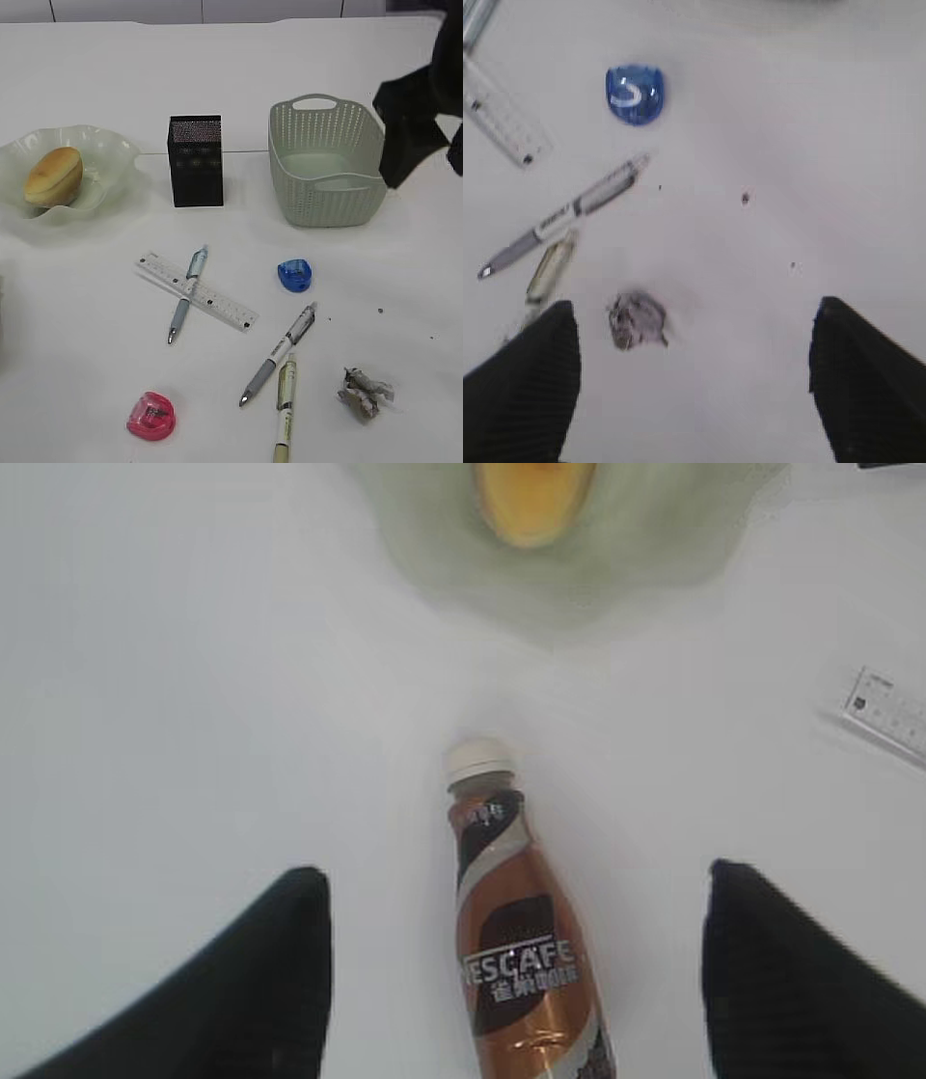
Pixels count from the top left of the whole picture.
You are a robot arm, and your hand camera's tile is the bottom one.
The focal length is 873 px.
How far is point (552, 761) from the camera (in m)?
0.442
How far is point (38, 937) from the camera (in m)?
0.430
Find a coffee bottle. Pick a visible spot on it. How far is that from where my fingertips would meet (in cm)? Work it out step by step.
Where the fingertips would meet: pixel (517, 928), depth: about 12.0 cm
Coffee bottle: pixel (530, 975), depth: about 37.0 cm
Forward = object depth - fingertip depth = 37.0 - 12.0 = 25.0 cm
Right of the fingertips: about 1.0 cm
Down from the fingertips: about 8.5 cm
Straight-line distance = sqrt(forward^2 + right^2 + down^2) = sqrt(25.0^2 + 1.0^2 + 8.5^2) = 26.4 cm
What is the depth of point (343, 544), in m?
0.459
